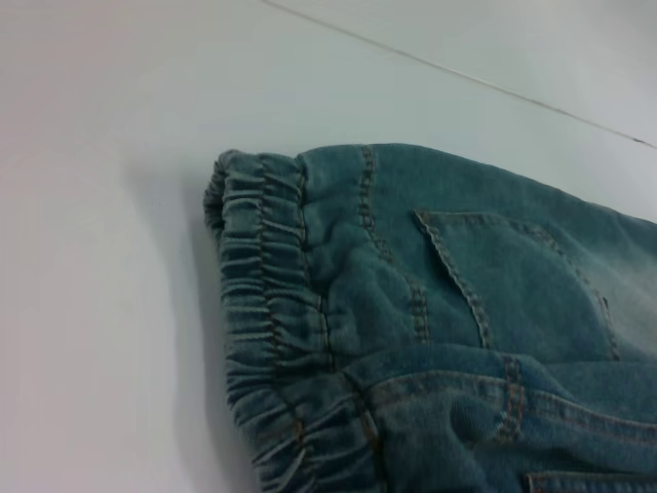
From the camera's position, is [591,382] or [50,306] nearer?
[50,306]

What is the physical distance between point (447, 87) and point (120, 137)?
0.923ft

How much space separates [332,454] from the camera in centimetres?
23.1

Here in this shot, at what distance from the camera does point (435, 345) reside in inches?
10.54

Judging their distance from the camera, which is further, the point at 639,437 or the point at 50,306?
the point at 639,437

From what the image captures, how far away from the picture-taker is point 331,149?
31.3 centimetres

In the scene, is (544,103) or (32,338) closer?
(32,338)

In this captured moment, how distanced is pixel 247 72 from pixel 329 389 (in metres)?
0.210

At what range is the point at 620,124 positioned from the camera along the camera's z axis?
62.0cm

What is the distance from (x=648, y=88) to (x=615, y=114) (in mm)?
152

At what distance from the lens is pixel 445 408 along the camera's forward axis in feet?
0.811

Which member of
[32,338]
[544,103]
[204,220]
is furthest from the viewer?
[544,103]

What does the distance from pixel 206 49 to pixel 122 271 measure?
0.168m

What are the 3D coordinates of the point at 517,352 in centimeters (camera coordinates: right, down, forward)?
(10.0, 5.3, 31.9)

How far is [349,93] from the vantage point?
41.3cm

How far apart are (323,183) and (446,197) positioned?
0.328 feet

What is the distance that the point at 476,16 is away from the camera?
2.002 feet

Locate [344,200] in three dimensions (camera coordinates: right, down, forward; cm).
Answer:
(1.2, -2.5, 31.7)

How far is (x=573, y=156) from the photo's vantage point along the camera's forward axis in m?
0.521

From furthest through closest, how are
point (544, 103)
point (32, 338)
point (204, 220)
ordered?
1. point (544, 103)
2. point (204, 220)
3. point (32, 338)

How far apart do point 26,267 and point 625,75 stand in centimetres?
70.5

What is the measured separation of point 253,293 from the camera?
10.30 inches

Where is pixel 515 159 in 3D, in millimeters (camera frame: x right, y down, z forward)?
(145, -67, 469)
